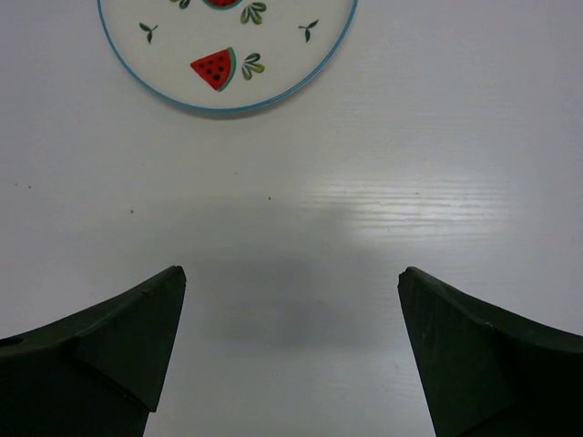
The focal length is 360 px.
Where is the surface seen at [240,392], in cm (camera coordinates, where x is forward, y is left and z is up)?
(28.7, 4.6, -13.7)

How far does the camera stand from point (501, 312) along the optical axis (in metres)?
0.09

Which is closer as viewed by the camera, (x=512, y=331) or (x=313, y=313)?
(x=512, y=331)

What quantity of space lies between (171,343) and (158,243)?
17.9cm

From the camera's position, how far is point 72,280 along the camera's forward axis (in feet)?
0.99

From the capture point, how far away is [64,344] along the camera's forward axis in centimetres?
7.2

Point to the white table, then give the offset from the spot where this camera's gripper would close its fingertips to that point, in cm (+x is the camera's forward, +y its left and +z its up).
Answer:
(383,182), offset (13.0, -6.9, 5.3)

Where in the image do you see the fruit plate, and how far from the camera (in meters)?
(228,36), 0.292 meters

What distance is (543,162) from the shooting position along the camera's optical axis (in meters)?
0.27

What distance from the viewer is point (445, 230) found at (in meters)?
0.27

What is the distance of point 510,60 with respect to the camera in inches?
10.68

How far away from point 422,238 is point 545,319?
0.11 m

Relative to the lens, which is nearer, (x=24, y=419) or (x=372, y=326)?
(x=24, y=419)

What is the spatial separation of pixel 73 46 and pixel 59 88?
38 millimetres

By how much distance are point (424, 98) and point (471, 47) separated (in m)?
0.05

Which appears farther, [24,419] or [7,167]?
[7,167]

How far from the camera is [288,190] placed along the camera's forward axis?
0.29 meters

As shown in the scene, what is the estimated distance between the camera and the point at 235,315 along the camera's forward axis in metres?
0.29

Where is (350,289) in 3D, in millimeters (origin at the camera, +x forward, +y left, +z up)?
(280, -41, -52)
